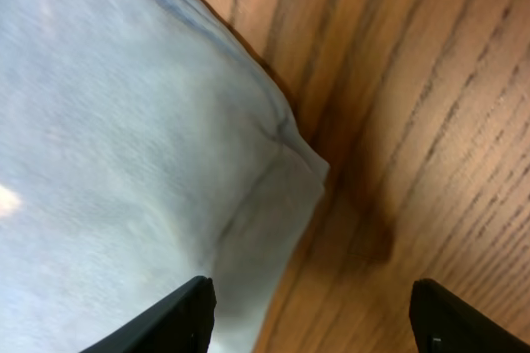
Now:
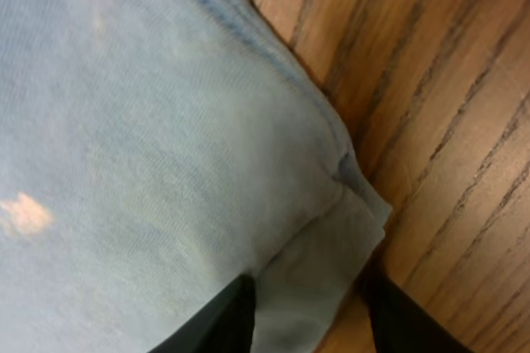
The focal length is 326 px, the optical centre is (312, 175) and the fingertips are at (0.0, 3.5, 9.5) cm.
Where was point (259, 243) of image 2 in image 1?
[217, 208]
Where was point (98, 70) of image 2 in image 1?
[51, 54]
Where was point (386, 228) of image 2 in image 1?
[327, 183]
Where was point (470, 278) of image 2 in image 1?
[408, 228]
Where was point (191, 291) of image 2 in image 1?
[162, 259]
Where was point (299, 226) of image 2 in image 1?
[248, 185]
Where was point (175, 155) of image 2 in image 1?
[133, 131]
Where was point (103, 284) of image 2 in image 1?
[77, 260]
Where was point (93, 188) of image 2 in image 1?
[58, 168]
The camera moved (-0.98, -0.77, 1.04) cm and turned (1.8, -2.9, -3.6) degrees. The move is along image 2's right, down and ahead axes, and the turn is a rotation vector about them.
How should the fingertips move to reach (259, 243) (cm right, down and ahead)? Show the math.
In image 1: (217, 208)
Lens distortion: small
Corrected for the turn = (217, 208) rotated by (-1.8, 2.9, 3.6) degrees = (232, 212)
Shift in y = 212 - 243 = -31 px
Pixels from centre = 212 - 175 = 37 px
Depth = (focal length * move down - pixels from centre * move ahead) / shift = (326 * (-0.77) - 37 * 1.04) / (-31) = (-251.02 - 38.48) / (-31) = -289.5 / (-31) = 9.3 cm
Right of the camera = (x - centre x) * depth / focal length = (259 - 312) * 9.3 / 326 = -1.5 cm
Down from the camera = (y - centre y) * depth / focal length = (243 - 175) * 9.3 / 326 = 1.9 cm
From the fingertips = (right, down, depth) - fingertips = (-1.5, 1.9, 9.3) - (0.0, 3.5, 9.5) = (-1.5, -1.6, -0.2) cm
Between the fingers? maybe
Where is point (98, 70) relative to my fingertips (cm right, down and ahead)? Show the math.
In image 1: (51, 54)
Lens distortion: small
Corrected for the turn = (51, 54) rotated by (-1.8, 2.9, 3.6) degrees = (87, 55)
Shift in y = 55 - 70 = -15 px
Pixels from centre = 55 - 175 = -120 px
Depth = (focal length * move down - pixels from centre * move ahead) / shift = (326 * (-0.77) - (-120) * 1.04) / (-15) = (-251.02 - (-124.8)) / (-15) = -126.22 / (-15) = 8.4 cm
Right of the camera = (x - centre x) * depth / focal length = (98 - 312) * 8.4 / 326 = -5.5 cm
Down from the camera = (y - centre y) * depth / focal length = (70 - 175) * 8.4 / 326 = -2.7 cm
From the fingertips = (right, down, depth) - fingertips = (-5.5, -2.7, 8.4) - (0.0, 3.5, 9.5) = (-5.5, -6.2, -1.1) cm
Between the fingers? no
